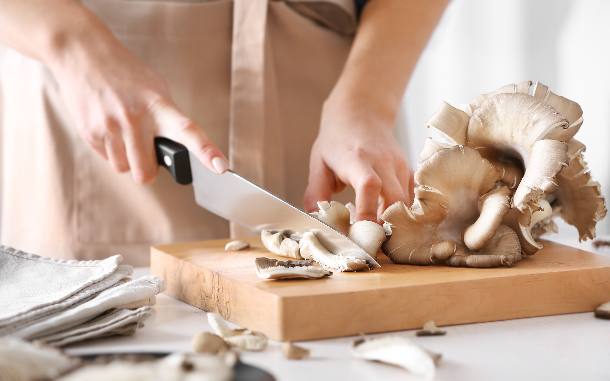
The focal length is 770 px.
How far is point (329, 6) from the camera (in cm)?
83.6
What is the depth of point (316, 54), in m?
0.855
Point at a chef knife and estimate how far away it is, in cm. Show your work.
Location: (248, 199)
Edges: (157, 155), (378, 265)
Size in pixels = sqrt((378 - 157)**2 + (265 - 155)**2) = 247 px
Actual size ~ 21.0 cm
Distance = focal length * actual size / size in pixels = 770 * 21.0 / 247 = 65.5 cm
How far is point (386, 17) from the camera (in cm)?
83.7
